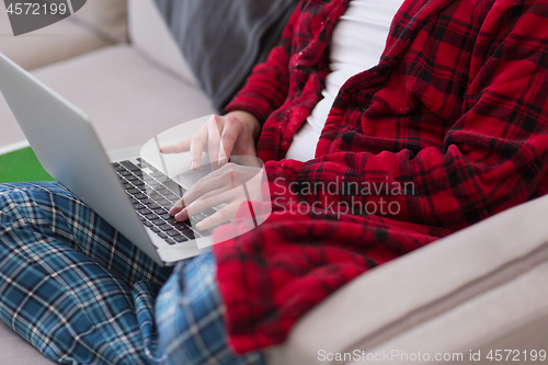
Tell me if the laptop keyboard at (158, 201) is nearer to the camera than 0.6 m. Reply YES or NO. NO
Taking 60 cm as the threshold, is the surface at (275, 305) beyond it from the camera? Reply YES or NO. YES
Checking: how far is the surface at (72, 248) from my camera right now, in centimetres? The camera is 125.0 cm from the surface at (72, 248).
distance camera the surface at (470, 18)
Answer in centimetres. The depth is 125.7 cm.
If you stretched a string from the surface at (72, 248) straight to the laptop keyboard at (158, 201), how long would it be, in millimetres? ~167 mm
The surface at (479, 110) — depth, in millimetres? Looks like 1195 mm.
